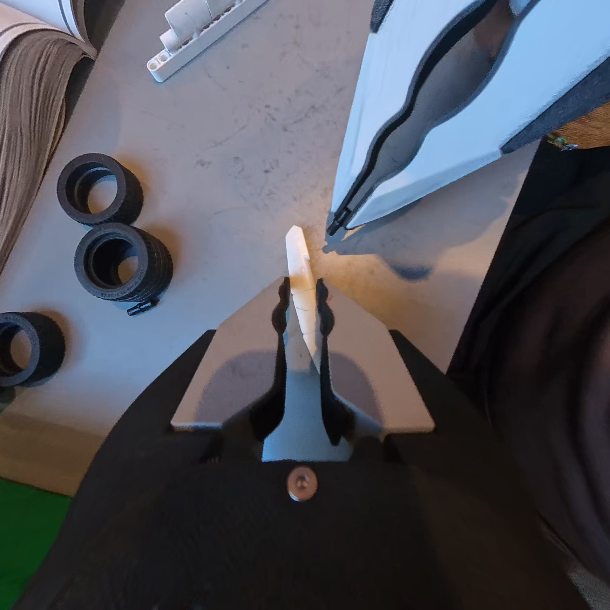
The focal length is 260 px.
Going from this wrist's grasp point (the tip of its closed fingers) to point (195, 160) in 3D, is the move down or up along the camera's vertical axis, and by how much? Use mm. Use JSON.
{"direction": "up", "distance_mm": 75}

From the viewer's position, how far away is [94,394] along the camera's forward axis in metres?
0.158

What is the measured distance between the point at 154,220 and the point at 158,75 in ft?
0.292

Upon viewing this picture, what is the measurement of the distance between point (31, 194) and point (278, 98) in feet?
0.550

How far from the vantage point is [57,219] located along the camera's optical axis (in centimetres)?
16.3

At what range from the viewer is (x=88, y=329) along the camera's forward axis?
0.160 m

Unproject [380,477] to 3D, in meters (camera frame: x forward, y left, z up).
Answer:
(0.051, -0.015, -0.034)

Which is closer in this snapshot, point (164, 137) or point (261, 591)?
point (261, 591)

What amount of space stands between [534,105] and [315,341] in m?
0.129

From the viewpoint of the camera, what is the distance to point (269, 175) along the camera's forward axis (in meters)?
0.158

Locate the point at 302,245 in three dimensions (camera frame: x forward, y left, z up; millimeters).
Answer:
(150, 1, 35)

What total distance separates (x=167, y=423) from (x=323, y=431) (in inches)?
4.28

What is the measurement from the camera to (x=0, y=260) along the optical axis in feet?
0.528

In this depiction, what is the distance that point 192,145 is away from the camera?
0.528ft

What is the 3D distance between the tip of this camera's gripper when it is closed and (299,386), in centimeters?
6.4

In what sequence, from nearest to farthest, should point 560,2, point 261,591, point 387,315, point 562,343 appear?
point 261,591 → point 560,2 → point 387,315 → point 562,343

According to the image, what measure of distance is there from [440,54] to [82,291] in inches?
8.50

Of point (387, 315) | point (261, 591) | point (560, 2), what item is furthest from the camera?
point (387, 315)

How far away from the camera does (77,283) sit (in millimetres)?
161

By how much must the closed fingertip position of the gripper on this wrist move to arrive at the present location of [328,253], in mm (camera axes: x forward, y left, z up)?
(3, -14, 16)

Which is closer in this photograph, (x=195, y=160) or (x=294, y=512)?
(x=294, y=512)

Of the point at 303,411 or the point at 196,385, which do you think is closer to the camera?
the point at 196,385

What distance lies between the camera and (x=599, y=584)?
9.22 inches

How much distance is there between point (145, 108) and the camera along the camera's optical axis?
0.163m

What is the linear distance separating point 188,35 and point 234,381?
203mm

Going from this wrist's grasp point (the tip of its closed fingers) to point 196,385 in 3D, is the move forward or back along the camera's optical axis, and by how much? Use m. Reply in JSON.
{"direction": "back", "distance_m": 0.079}

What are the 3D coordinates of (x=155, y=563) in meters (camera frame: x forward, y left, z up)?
(0.041, 0.024, -0.041)
